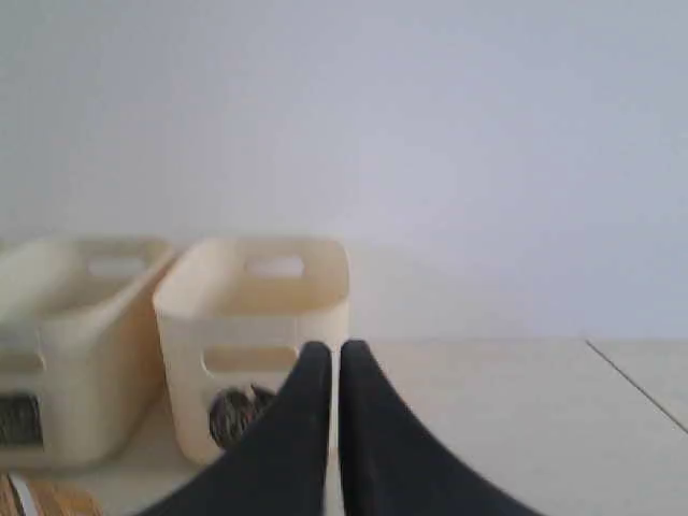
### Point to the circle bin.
(x=252, y=345)

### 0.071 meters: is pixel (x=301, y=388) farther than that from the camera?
Yes

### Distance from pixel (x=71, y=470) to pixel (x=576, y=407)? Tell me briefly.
Looks like 0.496 meters.

